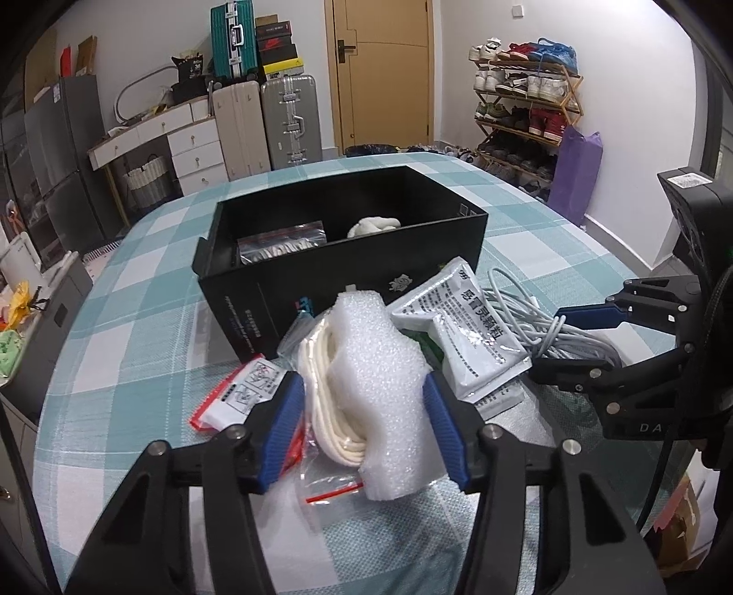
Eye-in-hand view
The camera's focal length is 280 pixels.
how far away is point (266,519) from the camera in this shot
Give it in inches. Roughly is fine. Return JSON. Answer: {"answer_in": 4}
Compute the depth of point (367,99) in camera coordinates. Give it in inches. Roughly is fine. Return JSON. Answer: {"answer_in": 74}
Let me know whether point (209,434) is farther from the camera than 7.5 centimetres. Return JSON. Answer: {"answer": true}
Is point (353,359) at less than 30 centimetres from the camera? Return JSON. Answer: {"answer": true}
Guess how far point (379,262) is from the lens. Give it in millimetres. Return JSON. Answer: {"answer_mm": 162}
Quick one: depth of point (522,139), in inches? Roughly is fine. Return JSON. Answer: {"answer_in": 51}
